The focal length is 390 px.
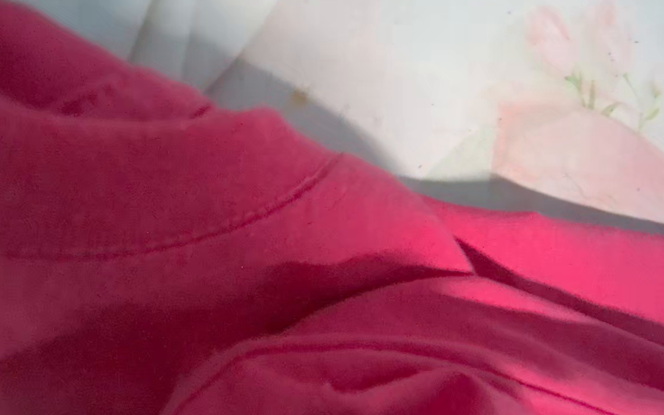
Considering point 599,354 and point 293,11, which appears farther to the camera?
point 599,354

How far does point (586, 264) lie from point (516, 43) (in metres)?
0.080

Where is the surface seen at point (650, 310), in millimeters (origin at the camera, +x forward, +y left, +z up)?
(154, -124, -38)

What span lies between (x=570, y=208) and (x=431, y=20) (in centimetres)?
8.7

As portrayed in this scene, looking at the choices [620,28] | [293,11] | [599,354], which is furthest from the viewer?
[620,28]

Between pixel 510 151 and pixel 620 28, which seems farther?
pixel 620 28

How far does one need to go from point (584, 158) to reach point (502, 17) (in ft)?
0.205

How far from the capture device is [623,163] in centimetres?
17.0

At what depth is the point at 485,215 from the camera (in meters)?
0.131

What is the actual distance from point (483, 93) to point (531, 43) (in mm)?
32

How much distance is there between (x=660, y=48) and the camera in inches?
7.29

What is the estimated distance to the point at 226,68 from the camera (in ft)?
0.346

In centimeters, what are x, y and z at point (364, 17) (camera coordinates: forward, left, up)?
(12.4, -1.0, 5.5)

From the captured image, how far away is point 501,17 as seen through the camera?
0.147 metres

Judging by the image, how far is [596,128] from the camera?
0.164m

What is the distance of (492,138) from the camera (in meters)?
0.141

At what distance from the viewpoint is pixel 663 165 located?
181mm

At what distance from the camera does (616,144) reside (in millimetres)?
168

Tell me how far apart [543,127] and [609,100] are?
0.138 ft

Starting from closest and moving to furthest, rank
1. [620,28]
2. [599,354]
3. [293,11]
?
[293,11], [599,354], [620,28]

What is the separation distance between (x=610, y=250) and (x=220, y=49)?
0.151 metres

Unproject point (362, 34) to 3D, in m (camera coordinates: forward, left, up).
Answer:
(0.123, -0.009, 0.050)
